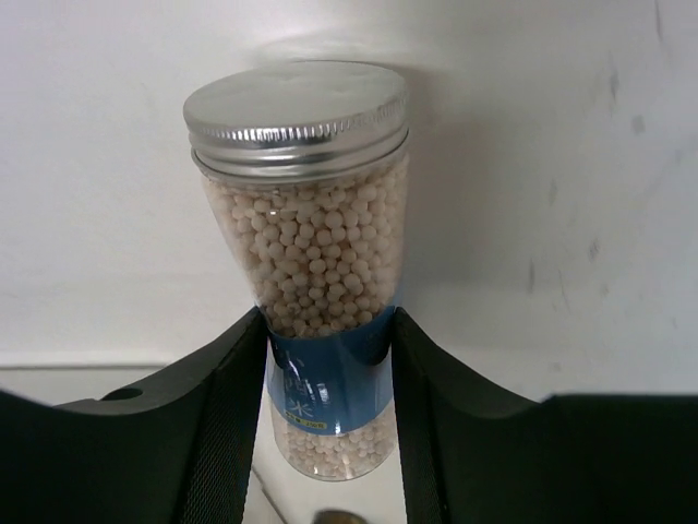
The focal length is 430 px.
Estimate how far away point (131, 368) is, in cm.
24.6
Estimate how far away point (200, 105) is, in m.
0.110
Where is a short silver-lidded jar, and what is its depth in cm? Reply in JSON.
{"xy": [299, 142], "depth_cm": 9.4}
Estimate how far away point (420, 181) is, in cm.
14.9
